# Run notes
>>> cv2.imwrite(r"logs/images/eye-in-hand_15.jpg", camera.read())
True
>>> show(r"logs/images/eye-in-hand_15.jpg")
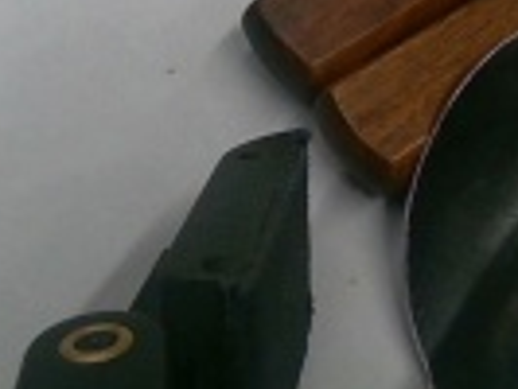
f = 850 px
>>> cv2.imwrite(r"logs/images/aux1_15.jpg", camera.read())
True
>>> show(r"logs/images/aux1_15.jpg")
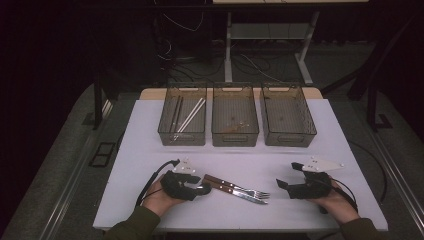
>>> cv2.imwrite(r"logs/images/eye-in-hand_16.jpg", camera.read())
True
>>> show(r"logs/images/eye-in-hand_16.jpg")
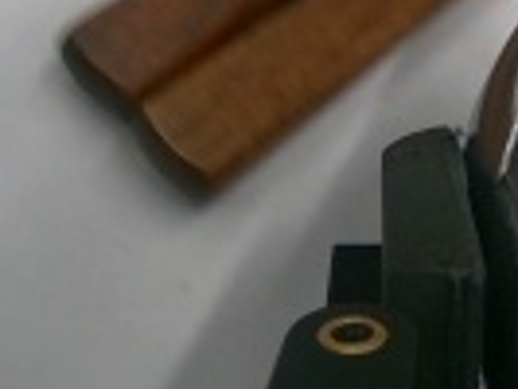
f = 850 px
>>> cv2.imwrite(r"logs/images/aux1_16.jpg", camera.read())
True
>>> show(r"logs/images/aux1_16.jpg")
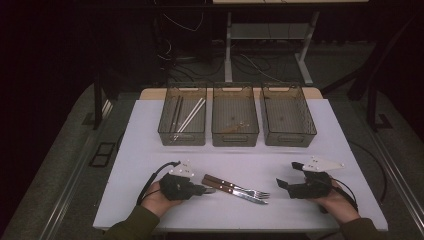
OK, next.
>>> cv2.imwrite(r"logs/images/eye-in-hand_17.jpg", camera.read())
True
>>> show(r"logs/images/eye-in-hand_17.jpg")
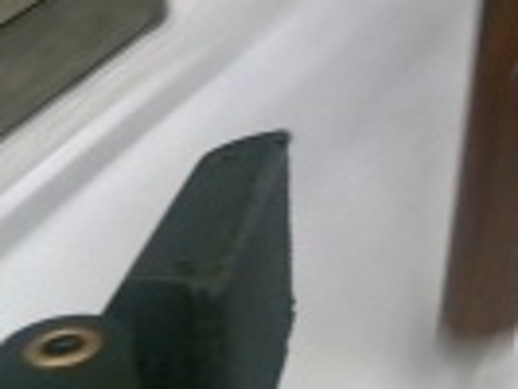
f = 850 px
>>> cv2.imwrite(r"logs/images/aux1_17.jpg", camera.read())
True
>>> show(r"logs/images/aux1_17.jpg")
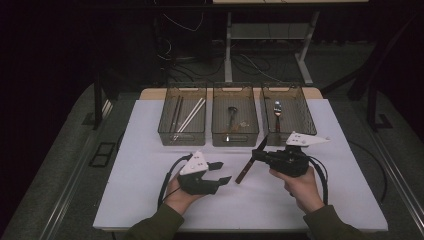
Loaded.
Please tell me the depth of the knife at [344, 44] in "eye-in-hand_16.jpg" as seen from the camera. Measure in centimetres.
12.4 centimetres
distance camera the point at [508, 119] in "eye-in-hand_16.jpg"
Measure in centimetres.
9.4 centimetres
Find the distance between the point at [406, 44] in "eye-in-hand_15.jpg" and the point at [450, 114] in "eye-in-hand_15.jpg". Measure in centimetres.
1.9 centimetres
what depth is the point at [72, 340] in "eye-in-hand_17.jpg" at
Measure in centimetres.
7.1 centimetres
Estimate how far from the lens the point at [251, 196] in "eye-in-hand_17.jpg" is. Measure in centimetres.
8.7 centimetres
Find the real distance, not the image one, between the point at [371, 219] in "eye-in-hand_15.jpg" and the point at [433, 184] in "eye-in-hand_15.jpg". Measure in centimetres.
2.2 centimetres
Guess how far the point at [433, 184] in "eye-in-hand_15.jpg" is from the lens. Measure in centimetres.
9.4 centimetres
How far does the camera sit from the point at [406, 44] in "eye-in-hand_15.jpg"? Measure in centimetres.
11.2 centimetres
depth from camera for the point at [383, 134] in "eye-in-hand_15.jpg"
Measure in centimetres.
10.2 centimetres
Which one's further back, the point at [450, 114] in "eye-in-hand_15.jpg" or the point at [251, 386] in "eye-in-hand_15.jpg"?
the point at [450, 114] in "eye-in-hand_15.jpg"
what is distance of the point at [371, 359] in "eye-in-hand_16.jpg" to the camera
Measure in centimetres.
6.8 centimetres
